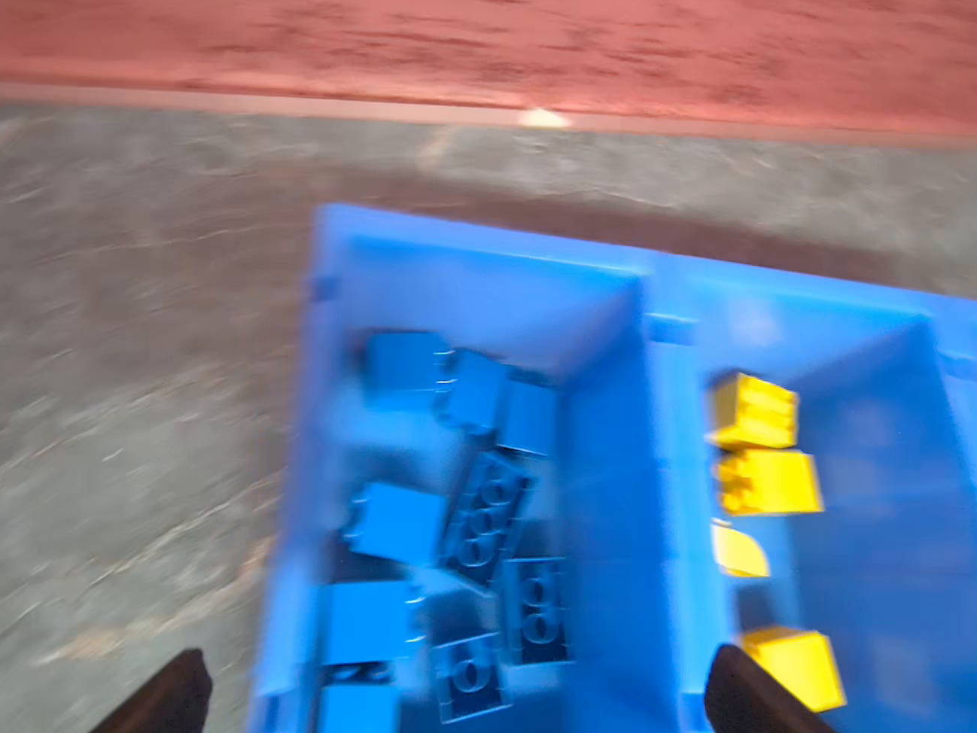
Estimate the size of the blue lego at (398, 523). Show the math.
True size ≈ 4.4 cm
Opposite edges: (353, 513), (440, 533)
Apparent size = √((440 − 353)² + (533 − 513)²) = 89 px
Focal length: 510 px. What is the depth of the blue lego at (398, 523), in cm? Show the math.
Depth = focal length × true size ÷ apparent size = 510 × 4.4 ÷ 89 = 25.2 cm
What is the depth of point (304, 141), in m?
0.35
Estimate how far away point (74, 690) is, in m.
0.24
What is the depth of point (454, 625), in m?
0.27
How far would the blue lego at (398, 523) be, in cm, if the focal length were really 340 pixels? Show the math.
Depth = focal length × true size ÷ apparent size = 340 × 4.4 ÷ 89 = 16.8 cm
